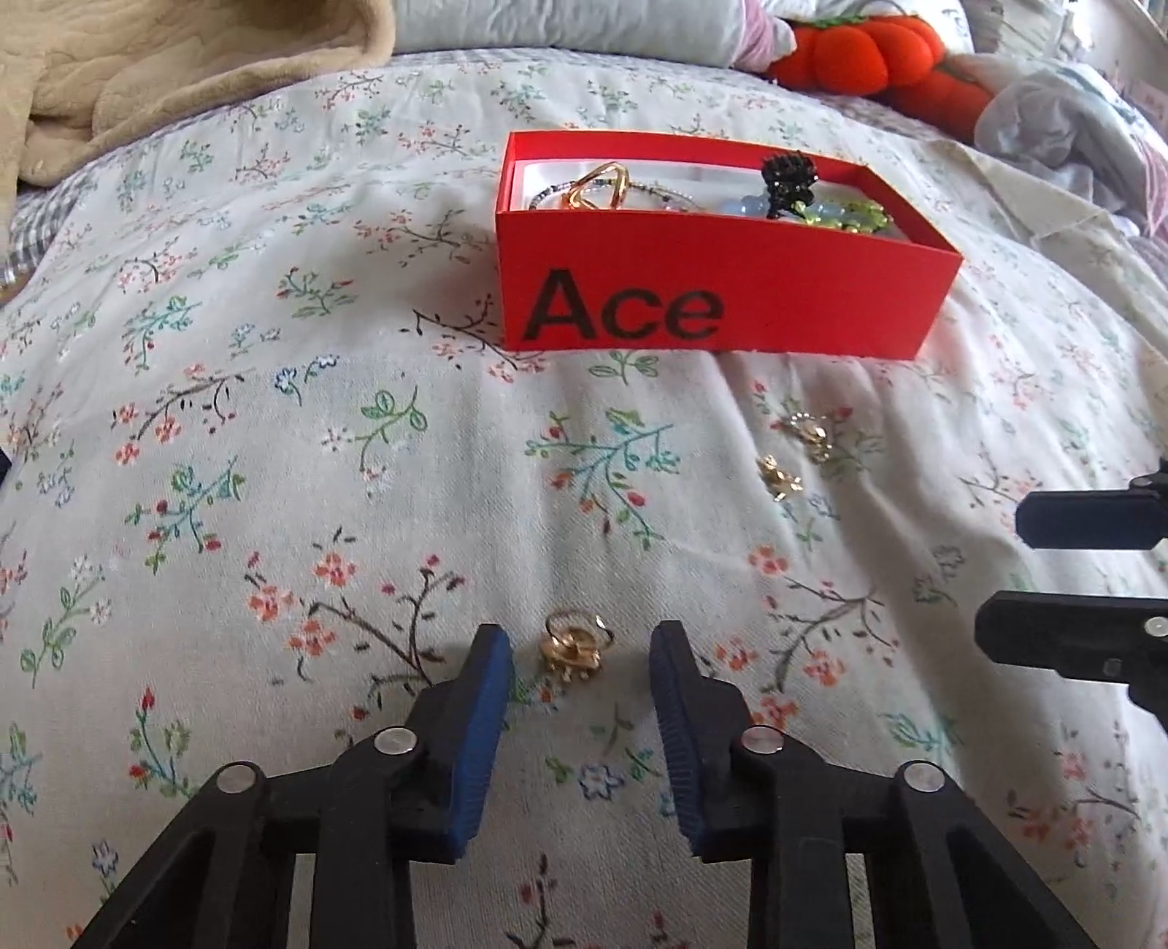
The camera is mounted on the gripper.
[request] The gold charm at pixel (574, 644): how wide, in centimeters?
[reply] 1.4 centimeters
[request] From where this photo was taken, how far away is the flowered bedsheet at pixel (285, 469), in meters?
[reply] 0.144 meters
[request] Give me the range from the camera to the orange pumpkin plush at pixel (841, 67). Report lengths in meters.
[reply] 0.577 meters
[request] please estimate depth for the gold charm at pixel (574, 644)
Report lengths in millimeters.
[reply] 125 millimeters
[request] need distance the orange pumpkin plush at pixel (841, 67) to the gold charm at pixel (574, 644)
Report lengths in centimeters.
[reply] 92.9 centimeters
